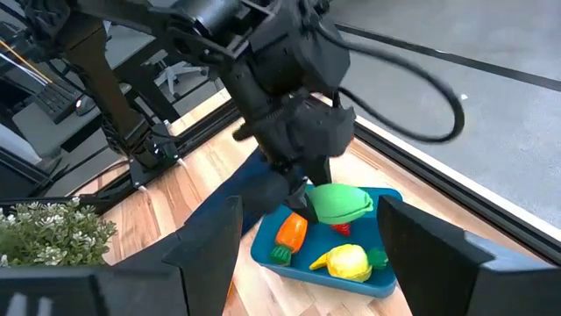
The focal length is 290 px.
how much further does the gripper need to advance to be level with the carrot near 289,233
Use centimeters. 25.3
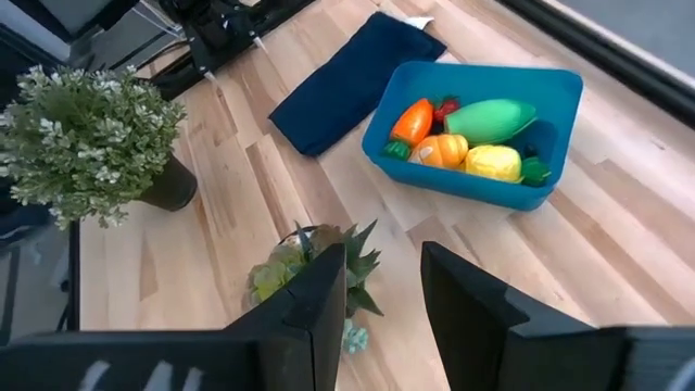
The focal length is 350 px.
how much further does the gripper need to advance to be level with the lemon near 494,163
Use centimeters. 22.2
